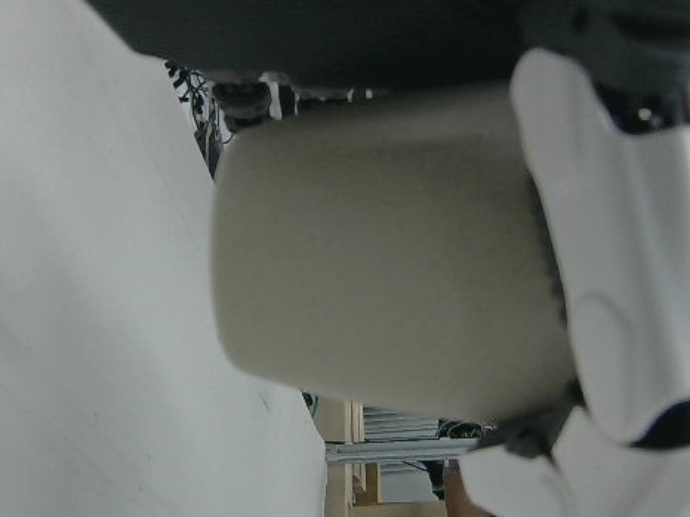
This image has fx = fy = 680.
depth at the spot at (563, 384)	0.103 m.
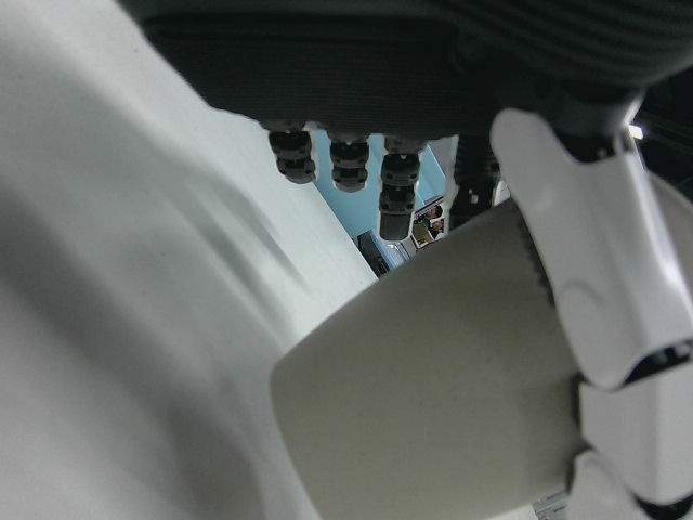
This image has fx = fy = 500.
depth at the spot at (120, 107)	0.195 m.
